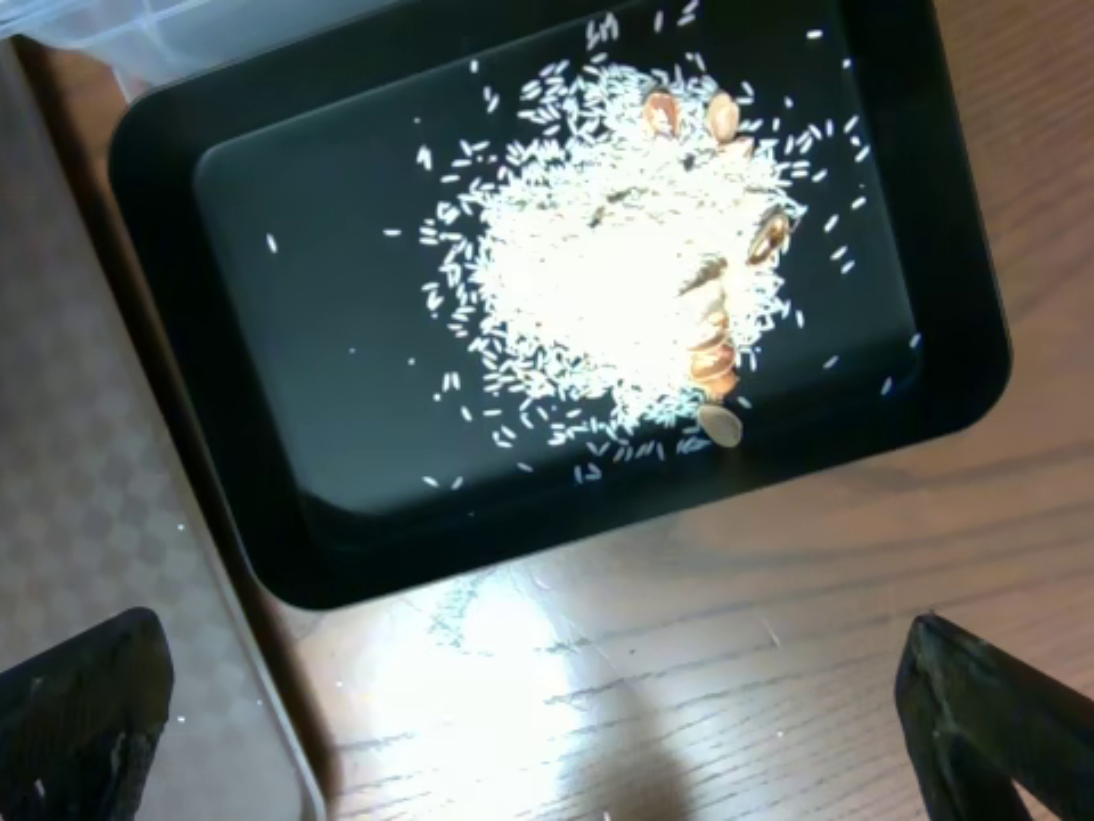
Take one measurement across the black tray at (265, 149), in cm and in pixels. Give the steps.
True size ≈ 27.6 cm
Edge pixels: (177, 358), (959, 142)
Size in pixels = √((959 − 177)² + (358 − 142)²) = 811 px
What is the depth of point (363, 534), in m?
0.301
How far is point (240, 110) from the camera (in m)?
0.269
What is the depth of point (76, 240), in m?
0.289
